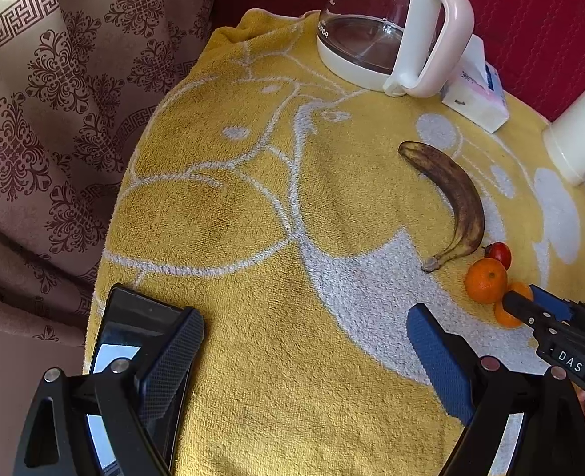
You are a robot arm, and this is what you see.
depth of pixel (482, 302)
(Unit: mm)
Approx. 186 mm.
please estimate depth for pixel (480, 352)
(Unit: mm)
Approx. 186 mm.
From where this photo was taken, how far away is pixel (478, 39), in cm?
Approx. 24.8 cm.
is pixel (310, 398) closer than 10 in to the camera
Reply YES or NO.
YES.
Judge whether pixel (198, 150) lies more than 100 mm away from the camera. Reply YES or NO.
YES.
